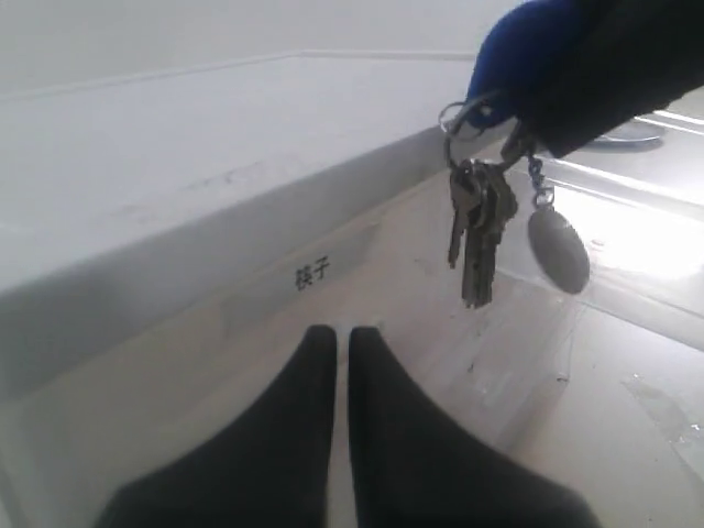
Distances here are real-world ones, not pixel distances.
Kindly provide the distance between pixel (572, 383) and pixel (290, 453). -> 0.387 meters
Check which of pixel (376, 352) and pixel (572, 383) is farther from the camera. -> pixel (572, 383)
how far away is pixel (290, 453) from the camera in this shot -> 0.066 meters
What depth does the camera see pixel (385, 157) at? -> 0.144 meters
